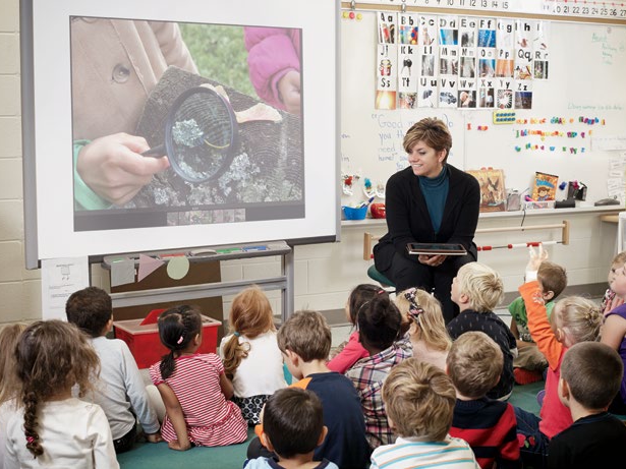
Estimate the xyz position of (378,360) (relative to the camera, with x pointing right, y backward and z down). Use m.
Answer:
(0.22, -2.57, 0.42)

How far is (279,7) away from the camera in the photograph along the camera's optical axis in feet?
13.1

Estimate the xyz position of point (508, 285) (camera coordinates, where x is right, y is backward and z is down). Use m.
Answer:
(1.41, -5.54, 0.37)

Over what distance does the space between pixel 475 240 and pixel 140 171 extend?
2.57 metres

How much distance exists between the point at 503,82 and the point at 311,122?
5.94 feet

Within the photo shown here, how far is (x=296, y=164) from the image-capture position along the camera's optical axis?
4.13 metres

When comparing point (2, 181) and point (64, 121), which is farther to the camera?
point (2, 181)

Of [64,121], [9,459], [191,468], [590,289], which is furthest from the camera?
[590,289]

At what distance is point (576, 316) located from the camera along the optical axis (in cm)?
296

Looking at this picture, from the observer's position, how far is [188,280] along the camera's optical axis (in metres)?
4.53

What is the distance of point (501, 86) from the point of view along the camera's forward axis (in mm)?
5308

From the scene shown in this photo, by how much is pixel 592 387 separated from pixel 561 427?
69cm

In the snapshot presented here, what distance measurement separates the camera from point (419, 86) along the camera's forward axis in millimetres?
5044

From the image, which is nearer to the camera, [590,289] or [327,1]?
[327,1]

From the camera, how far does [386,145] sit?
5019 mm

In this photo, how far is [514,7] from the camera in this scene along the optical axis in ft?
17.3

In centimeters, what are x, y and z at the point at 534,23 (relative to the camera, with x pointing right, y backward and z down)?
(155, -537, -147)

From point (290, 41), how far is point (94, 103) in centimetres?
110

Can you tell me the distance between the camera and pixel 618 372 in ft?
7.09

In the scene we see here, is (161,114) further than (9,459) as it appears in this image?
Yes

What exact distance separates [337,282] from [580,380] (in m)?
2.96

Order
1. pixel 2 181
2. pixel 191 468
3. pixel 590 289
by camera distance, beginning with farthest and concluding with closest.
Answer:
1. pixel 590 289
2. pixel 2 181
3. pixel 191 468

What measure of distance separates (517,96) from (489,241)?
1038 mm
